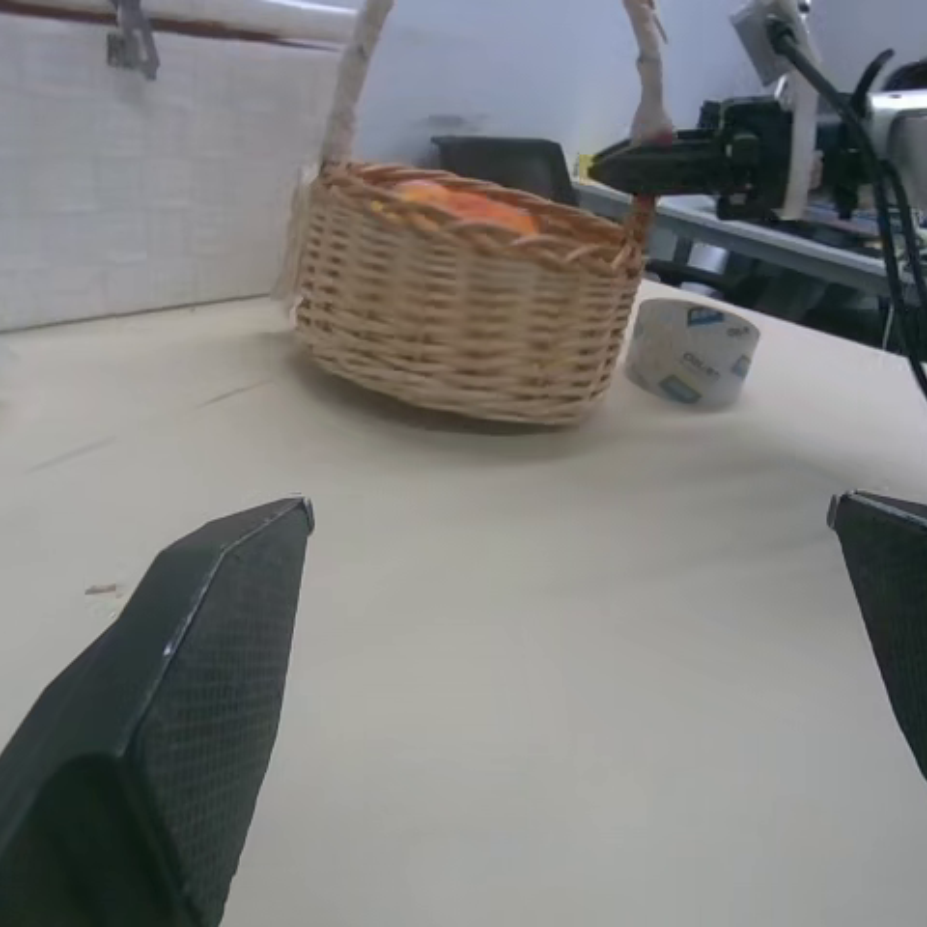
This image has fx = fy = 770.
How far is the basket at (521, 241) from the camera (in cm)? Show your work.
Physical size ≈ 18.1 cm
Edge pixels: (317, 175), (638, 279)
Size in the image = √((638 − 317)² + (279 − 175)²) = 337 px
Depth = focal length × physical size / size in the image = 770 × 18.1 / 337 = 41.4 cm
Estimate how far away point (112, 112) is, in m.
0.436
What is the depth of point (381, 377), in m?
0.407
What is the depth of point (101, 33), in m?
0.415
